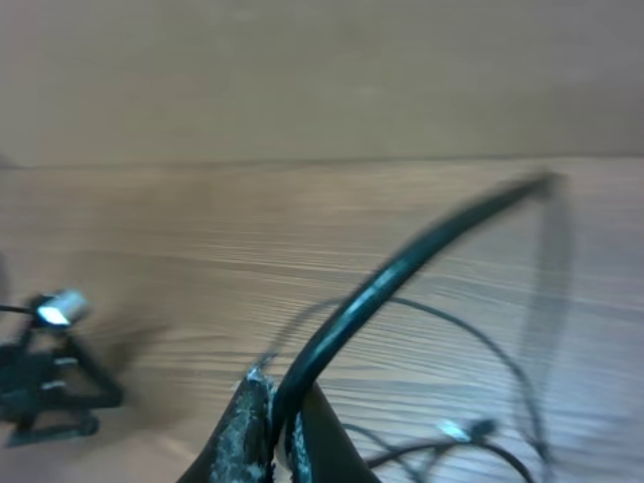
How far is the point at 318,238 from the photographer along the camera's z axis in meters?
0.52

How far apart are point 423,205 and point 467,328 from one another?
0.488 ft

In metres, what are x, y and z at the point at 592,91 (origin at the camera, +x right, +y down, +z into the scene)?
(0.241, -0.134, 0.403)

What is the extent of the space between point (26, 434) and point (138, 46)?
0.43 meters

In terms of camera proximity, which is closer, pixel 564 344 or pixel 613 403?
pixel 613 403

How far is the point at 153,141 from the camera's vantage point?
2.163ft

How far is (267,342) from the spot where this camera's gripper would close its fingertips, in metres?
0.39

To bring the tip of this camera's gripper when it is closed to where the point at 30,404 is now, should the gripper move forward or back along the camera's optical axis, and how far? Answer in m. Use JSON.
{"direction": "forward", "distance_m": 0.233}

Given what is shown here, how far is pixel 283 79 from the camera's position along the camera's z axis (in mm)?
485

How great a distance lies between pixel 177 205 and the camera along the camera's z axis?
643mm

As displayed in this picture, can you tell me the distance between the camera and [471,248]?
17.81 inches

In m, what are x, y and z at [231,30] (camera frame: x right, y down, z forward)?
(-0.095, -0.220, 0.445)

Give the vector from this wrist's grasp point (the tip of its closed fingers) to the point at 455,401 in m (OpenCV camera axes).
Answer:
(0.121, 0.104, 0.290)

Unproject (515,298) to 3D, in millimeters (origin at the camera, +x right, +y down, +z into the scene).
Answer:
(178, 52, 413)

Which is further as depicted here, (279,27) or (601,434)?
(279,27)

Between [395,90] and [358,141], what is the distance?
0.303ft

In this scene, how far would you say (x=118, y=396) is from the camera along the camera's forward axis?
0.37 metres

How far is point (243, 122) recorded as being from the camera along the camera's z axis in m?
0.56

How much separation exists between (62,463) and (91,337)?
0.15 m

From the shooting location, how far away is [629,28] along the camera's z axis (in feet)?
1.15

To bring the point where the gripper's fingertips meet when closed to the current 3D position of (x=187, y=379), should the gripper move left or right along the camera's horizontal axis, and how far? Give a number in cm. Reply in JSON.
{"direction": "left", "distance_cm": 14.6}

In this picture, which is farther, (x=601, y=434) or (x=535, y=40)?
(x=535, y=40)

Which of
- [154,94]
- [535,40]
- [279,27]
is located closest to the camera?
[535,40]

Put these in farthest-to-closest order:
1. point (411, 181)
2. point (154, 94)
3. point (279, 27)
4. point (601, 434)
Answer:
point (154, 94), point (411, 181), point (279, 27), point (601, 434)

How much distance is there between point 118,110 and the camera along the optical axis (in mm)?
615

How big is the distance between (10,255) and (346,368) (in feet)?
2.16

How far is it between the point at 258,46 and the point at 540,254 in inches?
13.82
